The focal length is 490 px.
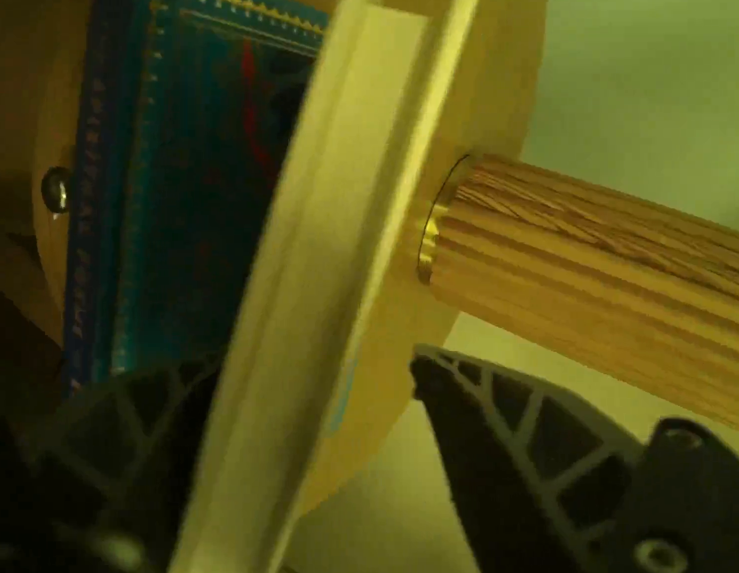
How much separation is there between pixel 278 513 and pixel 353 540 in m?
1.055

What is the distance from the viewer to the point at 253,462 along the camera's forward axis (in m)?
0.090

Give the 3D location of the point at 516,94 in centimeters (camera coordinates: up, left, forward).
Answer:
(17.1, -13.6, 42.0)

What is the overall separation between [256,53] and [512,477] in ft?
0.376

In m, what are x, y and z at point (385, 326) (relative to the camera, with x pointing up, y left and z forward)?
(-0.029, -0.013, 0.346)

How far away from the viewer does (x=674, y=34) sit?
482 millimetres

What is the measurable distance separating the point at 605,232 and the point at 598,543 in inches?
10.24

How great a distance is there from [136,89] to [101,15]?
0.017 m

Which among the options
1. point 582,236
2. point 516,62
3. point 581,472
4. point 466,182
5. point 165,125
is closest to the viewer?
point 581,472

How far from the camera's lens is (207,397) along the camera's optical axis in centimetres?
10.1

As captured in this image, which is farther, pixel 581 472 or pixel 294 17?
pixel 294 17

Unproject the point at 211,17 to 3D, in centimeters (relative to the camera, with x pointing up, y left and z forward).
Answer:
(6.2, 3.7, 10.2)

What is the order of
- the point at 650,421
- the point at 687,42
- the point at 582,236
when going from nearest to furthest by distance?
1. the point at 582,236
2. the point at 687,42
3. the point at 650,421

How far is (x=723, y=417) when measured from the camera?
282 mm

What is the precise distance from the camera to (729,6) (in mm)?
420

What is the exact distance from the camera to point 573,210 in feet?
0.988

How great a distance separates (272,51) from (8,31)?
0.547 m

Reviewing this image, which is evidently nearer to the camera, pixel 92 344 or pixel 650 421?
pixel 92 344

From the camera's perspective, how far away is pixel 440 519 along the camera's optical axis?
3.317 feet

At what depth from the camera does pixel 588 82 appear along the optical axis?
60.5cm

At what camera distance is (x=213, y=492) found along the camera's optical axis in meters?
0.091

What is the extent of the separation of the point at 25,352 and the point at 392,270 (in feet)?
2.480

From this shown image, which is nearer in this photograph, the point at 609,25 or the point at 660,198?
the point at 609,25
